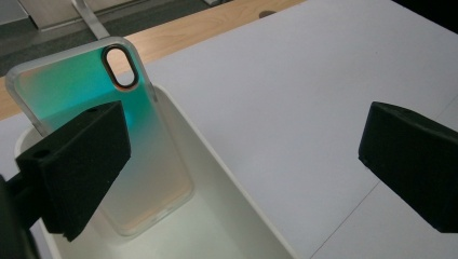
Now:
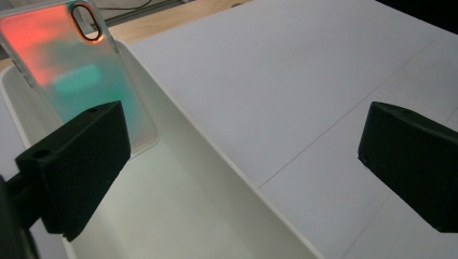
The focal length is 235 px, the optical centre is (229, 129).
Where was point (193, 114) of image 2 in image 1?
[231, 157]
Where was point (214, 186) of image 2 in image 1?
out of view
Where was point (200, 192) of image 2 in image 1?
out of view
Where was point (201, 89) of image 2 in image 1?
[236, 122]
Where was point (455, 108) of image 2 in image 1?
out of view
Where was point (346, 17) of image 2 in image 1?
[387, 34]
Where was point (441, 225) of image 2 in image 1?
on the gripper
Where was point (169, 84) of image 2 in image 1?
[199, 116]
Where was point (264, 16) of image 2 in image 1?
[298, 30]
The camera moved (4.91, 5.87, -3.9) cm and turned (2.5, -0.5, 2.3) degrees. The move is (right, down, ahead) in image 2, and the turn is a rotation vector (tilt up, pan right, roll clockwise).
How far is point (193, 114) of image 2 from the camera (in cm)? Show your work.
In image 1: (231, 157)
Lens distortion: small
With the camera's turn undone = (231, 157) rotated by (-2.5, 0.5, -2.3) degrees = (234, 167)
Shift in y = 167 - 114 = 53 px
Pixels from centre = 167 - 129 = 38 px
Depth = (focal length * move down - pixels from centre * move ahead) / shift = (235 * 5.87 - 38 * (-3.9)) / 53 = (1379.45 - (-148.2)) / 53 = 1527.65 / 53 = 28.8 cm
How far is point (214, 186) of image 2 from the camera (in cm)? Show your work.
In image 1: out of view, so can't triangulate
Estimated depth ~ 19.2 cm
